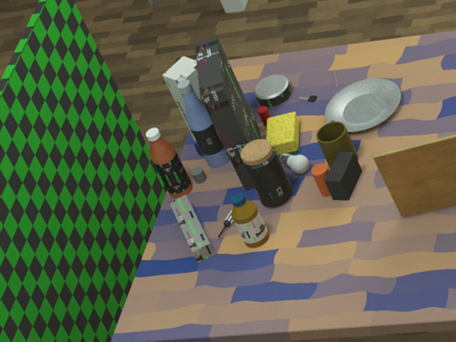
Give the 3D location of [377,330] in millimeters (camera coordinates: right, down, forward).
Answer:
(301, 322, 4046)

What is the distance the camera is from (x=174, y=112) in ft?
19.757

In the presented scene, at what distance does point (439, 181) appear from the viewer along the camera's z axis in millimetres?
4158

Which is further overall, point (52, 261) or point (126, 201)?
point (126, 201)

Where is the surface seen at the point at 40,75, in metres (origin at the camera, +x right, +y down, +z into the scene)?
(-0.440, -0.225, 4.722)

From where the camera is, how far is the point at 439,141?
4.066 meters

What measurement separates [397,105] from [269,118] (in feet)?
0.989

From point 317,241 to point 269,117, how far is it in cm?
45.4

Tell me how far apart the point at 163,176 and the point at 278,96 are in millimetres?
351

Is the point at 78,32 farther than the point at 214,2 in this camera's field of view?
No

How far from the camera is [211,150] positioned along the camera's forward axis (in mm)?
4569

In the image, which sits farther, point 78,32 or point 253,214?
point 78,32

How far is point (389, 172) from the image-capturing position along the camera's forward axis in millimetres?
4136

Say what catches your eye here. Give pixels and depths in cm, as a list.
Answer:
- cylinder (320, 177): 435.1 cm
- box (225, 103): 434.9 cm

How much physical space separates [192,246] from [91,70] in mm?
767

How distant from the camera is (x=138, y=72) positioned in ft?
20.502

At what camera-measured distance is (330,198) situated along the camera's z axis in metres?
4.379

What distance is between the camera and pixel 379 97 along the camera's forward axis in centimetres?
457.3
